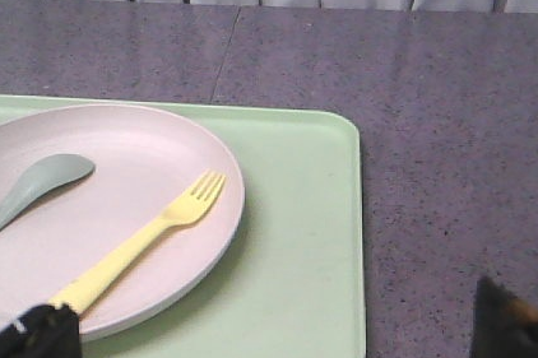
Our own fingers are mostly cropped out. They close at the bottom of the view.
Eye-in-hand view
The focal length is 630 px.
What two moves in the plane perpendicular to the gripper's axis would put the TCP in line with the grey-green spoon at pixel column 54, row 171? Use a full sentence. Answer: The sideways and vertical offset from the gripper's axis to the grey-green spoon at pixel column 54, row 171 is 15.1 centimeters left and 8.5 centimeters down.
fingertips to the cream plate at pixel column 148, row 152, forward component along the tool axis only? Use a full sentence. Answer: Only counting the approach direction, the cream plate is forward of the fingertip plane by 35.6 centimeters.
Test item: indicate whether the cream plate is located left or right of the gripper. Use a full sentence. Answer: From the hand's current position, the cream plate is to the left.
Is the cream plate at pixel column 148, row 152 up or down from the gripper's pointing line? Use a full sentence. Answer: In the gripper's own frame, the vertical direction toward the cream plate at pixel column 148, row 152 is down.
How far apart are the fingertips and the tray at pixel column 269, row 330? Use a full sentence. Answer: The gap from the gripper tips to the tray is around 24.8 centimeters.
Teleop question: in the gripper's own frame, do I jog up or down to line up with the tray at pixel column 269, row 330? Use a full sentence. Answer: To aim directly at the tray at pixel column 269, row 330, the end effector must shift, in its own frame, down.
